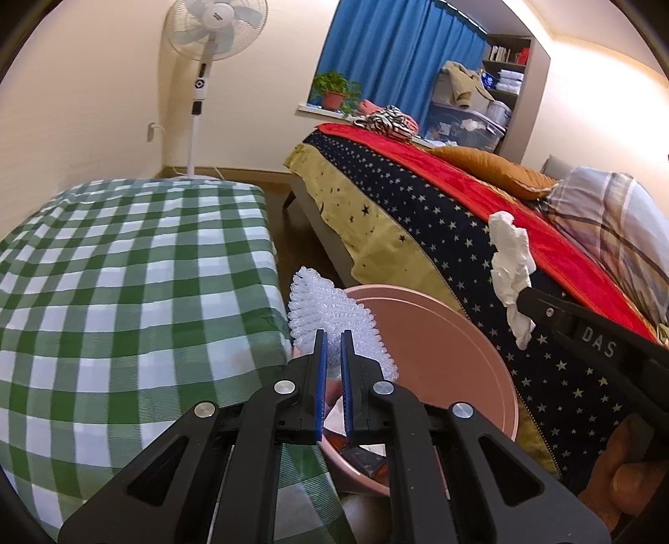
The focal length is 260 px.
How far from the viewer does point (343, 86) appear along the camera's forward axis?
1392mm

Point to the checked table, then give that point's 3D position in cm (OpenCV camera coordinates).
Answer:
(126,272), at (-21.8, -0.1, 20.4)

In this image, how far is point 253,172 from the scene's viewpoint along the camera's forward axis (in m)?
1.377

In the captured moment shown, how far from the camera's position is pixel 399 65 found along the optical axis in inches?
65.71

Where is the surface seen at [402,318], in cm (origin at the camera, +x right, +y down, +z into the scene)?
(8.9, 5.9, 32.8)

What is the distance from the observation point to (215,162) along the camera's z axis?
4.111 ft

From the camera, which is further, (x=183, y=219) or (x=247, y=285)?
(x=183, y=219)

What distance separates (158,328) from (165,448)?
0.166 metres

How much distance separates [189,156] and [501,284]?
131.5cm

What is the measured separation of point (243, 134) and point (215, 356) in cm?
140.3

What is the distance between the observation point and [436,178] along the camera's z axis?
1.274 ft

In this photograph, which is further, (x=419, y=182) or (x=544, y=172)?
(x=544, y=172)

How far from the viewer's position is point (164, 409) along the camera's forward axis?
12.4 cm

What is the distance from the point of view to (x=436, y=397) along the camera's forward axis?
0.322 meters

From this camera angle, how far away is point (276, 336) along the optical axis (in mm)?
197

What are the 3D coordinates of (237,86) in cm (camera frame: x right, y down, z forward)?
(-51.2, -98.4, 102.1)

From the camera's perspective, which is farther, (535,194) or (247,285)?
(535,194)

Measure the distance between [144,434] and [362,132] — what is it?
0.842m
